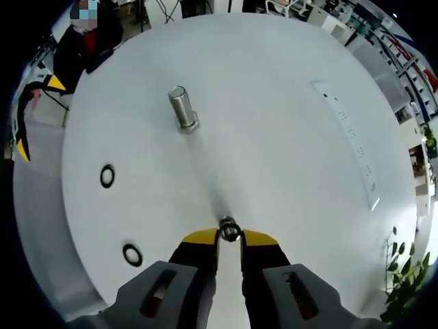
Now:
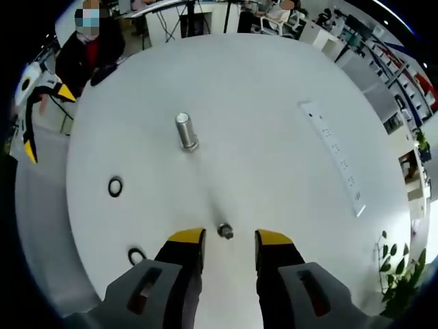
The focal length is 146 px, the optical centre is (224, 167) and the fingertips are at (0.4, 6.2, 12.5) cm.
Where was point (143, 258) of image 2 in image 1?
[139, 256]
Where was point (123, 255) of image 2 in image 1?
[118, 252]
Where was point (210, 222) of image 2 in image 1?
[211, 214]
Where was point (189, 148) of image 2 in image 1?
[187, 128]
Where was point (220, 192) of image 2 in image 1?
[223, 178]
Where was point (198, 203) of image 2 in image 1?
[198, 192]
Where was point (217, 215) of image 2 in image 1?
[219, 206]
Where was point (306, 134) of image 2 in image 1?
[321, 115]
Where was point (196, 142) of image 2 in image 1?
[196, 121]
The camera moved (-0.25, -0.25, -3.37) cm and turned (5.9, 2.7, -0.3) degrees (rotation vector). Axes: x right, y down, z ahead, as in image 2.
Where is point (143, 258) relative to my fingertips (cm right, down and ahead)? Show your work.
In image 1: (139, 256)
Lens distortion: too large to triangulate
Estimated depth: about 15.9 cm
Right of the camera: about -11.9 cm
Down from the camera: about 13.4 cm
From the fingertips = (right, down, depth) - fingertips = (-11.9, 13.4, 15.9) - (0.4, 6.2, 12.5) = (-12.3, 7.2, 3.4) cm
Is that point where the fingertips would close? no
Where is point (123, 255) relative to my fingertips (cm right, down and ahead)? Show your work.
In image 1: (118, 252)
Lens distortion: too large to triangulate
Estimated depth: about 15.5 cm
Right of the camera: about -15.7 cm
Down from the camera: about 13.7 cm
From the fingertips = (right, down, depth) - fingertips = (-15.7, 13.7, 15.5) - (0.4, 6.2, 12.5) = (-16.1, 7.5, 3.0) cm
Is that point where the fingertips would close? no
